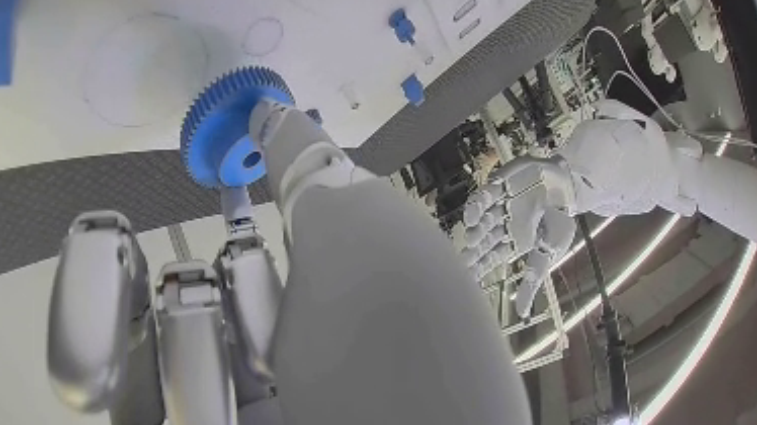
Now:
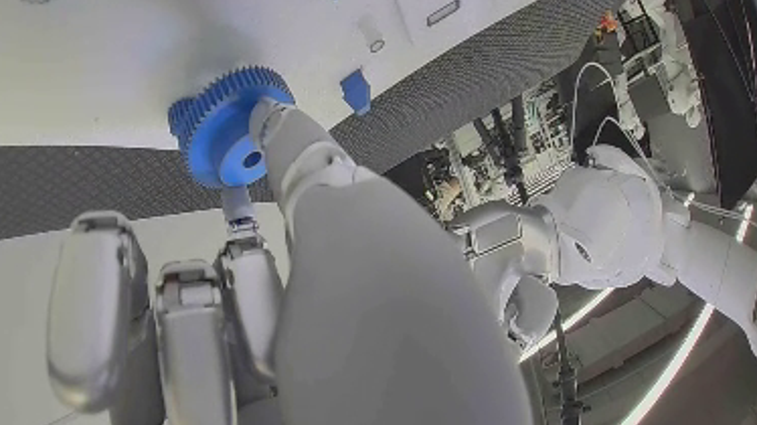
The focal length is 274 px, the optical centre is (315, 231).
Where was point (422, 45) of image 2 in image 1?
[456, 50]
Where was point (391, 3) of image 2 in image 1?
[436, 32]
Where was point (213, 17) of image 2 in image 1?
[340, 60]
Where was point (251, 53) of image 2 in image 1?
[354, 77]
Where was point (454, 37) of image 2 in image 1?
[477, 39]
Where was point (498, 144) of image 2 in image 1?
[528, 109]
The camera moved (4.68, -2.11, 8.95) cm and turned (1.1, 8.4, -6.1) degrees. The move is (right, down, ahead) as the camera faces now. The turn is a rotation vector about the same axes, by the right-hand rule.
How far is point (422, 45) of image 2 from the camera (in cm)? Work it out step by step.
Match in image 1: (456, 50)
Lens distortion: too large to triangulate
Depth by eye ≈ 18.8 cm
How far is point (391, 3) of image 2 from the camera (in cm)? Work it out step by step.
Match in image 1: (436, 32)
Lens distortion: too large to triangulate
Depth by eye ≈ 13.7 cm
